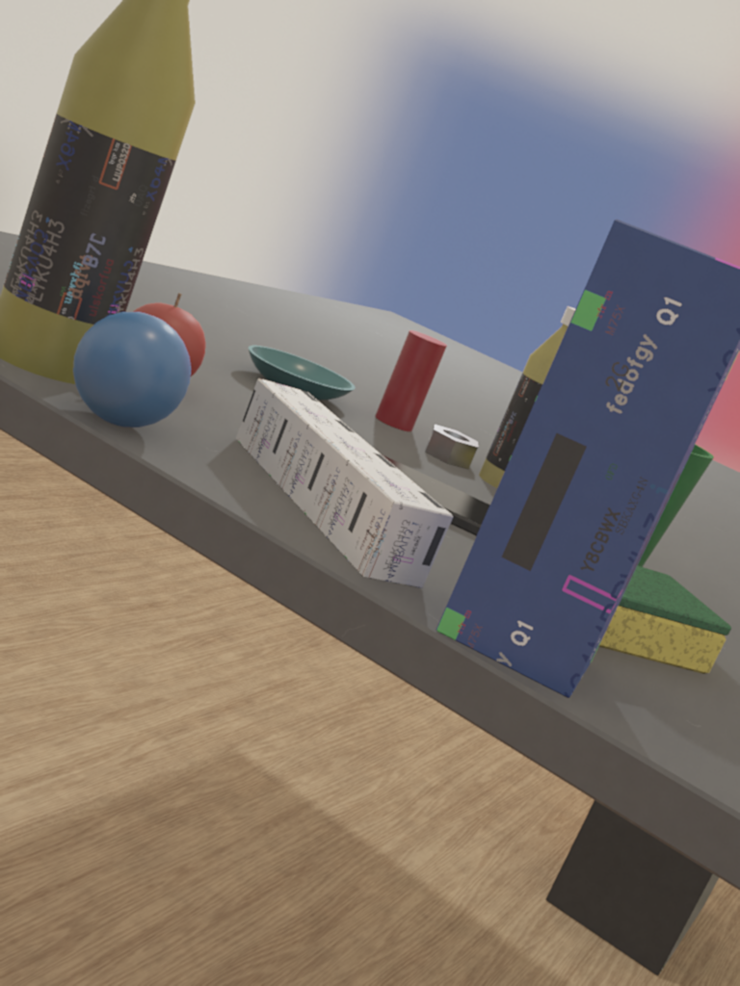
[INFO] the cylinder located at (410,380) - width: 34 mm
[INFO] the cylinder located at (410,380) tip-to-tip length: 82 mm
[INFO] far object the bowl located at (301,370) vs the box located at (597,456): the bowl
